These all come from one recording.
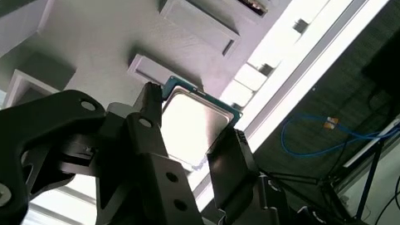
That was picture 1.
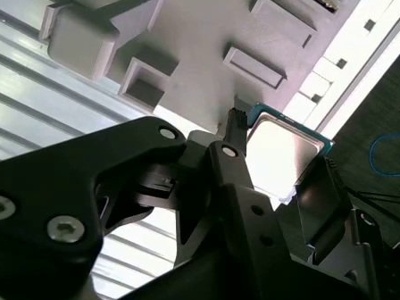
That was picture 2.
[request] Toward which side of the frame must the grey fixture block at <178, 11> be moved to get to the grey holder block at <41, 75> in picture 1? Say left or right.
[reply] left
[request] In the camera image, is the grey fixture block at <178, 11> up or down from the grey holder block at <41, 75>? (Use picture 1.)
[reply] up
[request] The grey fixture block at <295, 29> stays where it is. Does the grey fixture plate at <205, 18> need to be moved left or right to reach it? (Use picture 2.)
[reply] right
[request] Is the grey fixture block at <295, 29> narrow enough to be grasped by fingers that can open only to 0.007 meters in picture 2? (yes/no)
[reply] no
